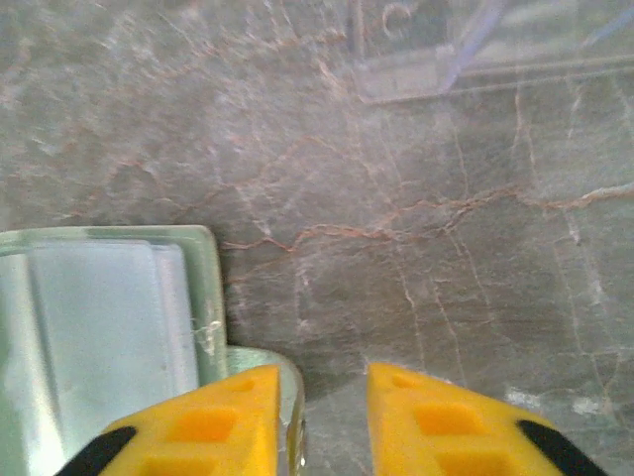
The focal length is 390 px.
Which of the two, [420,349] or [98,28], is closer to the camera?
[420,349]

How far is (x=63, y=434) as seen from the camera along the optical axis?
0.15 metres

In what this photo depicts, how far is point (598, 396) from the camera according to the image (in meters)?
0.10

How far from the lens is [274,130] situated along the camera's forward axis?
0.12 m

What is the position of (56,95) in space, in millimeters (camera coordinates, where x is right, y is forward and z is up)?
(-98, 142, 51)

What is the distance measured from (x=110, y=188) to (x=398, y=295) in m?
0.11

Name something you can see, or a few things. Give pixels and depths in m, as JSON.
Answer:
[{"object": "grey stone-patterned table", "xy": [396, 198], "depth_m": 0.106}]

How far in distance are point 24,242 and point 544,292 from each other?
0.546 ft

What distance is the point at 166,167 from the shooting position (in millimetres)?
130

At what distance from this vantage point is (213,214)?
126 mm

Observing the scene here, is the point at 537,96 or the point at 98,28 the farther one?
the point at 98,28

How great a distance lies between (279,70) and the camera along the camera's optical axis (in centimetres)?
11.2

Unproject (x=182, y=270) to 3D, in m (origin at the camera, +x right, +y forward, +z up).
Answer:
(-0.043, 0.120, -0.011)

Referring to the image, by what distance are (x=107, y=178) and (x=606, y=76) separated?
0.15 meters

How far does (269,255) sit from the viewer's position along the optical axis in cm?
12.2

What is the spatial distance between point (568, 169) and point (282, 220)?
0.08 metres

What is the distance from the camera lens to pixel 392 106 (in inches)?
4.06

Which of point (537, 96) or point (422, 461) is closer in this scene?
point (422, 461)
